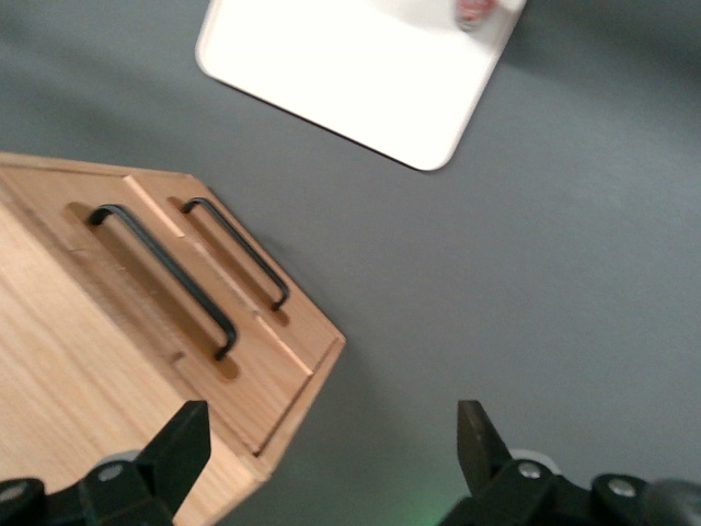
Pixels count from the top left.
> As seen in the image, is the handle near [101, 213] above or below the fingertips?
Above.
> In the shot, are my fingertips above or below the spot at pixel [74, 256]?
Below.
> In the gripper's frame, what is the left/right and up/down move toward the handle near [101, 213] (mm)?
207 mm to the left and 70 mm up.
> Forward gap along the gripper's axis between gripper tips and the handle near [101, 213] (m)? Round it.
0.21 m.
